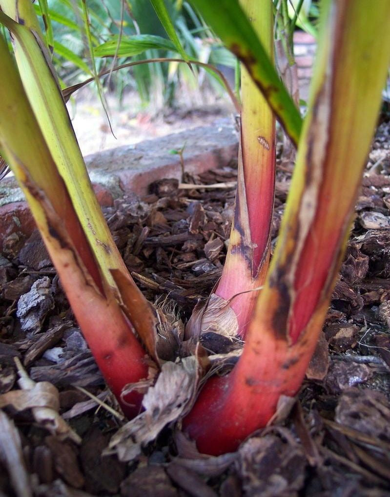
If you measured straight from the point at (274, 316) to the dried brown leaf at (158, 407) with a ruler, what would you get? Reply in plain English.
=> I get 10.2 centimetres.
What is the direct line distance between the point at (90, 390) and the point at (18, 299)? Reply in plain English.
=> About 13.5 centimetres.
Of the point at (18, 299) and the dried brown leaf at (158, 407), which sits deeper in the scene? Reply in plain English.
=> The point at (18, 299) is the farther one.
